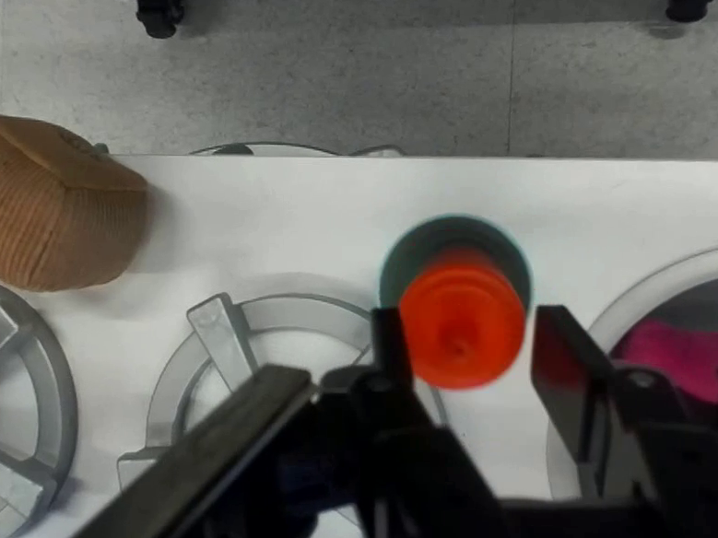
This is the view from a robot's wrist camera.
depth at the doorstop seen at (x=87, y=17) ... No doorstop visible
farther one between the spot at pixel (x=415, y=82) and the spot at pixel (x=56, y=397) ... The spot at pixel (x=415, y=82)
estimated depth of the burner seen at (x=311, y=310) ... 28.1 cm
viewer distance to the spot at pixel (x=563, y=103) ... 72.2 cm
